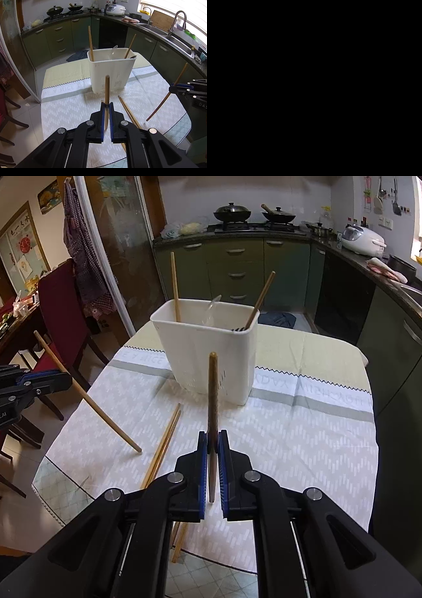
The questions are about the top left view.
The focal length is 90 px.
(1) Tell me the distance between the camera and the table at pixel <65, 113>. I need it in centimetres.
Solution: 29.6 cm
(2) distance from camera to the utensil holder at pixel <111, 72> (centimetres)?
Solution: 27.8 cm
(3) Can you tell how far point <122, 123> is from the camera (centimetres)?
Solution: 7.6 cm
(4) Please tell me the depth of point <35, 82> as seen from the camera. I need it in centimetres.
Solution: 119.3 cm
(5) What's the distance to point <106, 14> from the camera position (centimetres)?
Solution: 124.1 cm
